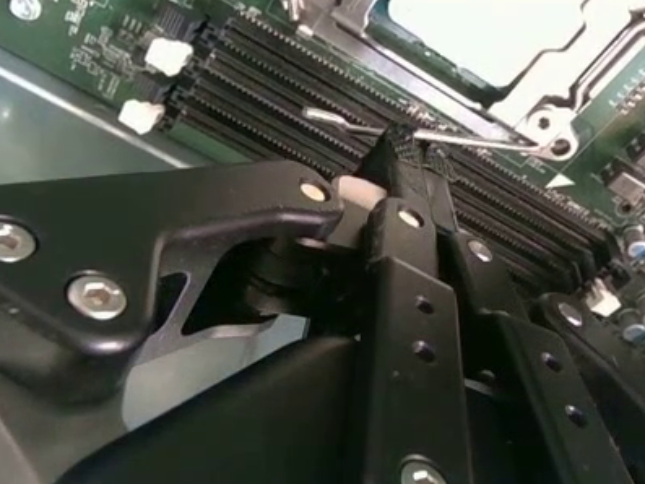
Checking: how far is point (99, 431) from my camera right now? 70 millimeters
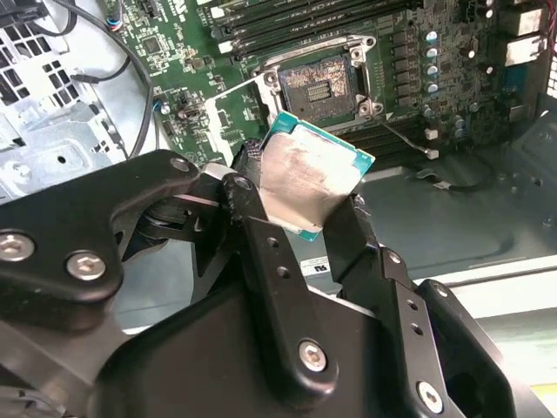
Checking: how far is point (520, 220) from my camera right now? 240 millimeters
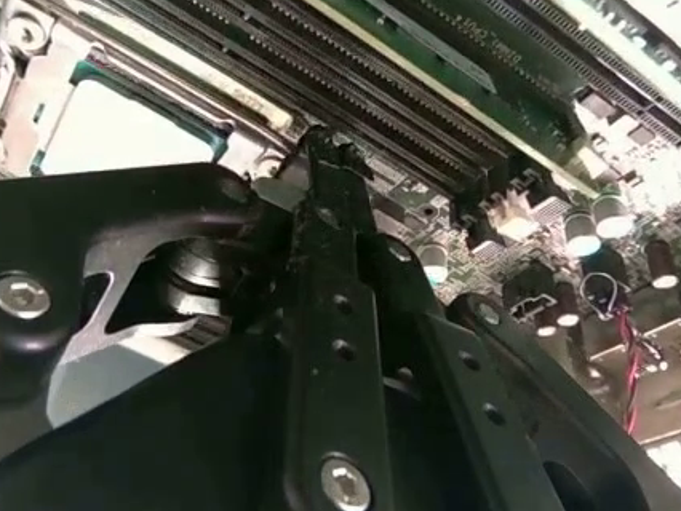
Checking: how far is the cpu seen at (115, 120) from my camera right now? 155 millimeters
